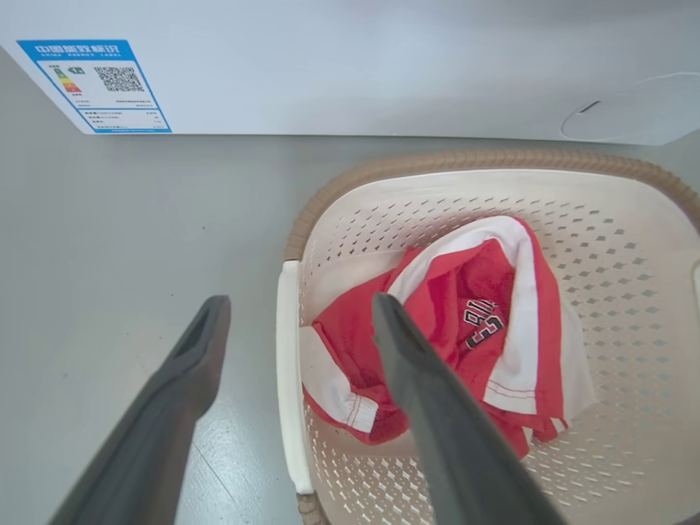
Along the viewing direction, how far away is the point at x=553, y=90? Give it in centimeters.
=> 28.6 centimeters
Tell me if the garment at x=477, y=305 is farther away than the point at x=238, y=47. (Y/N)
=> Y
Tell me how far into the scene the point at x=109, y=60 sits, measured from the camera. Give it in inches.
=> 8.2 inches
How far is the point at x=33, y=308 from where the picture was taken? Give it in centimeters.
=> 28.6 centimeters
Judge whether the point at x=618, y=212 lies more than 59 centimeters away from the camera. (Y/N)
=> N
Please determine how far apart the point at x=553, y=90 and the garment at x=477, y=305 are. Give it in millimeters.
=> 175 millimeters
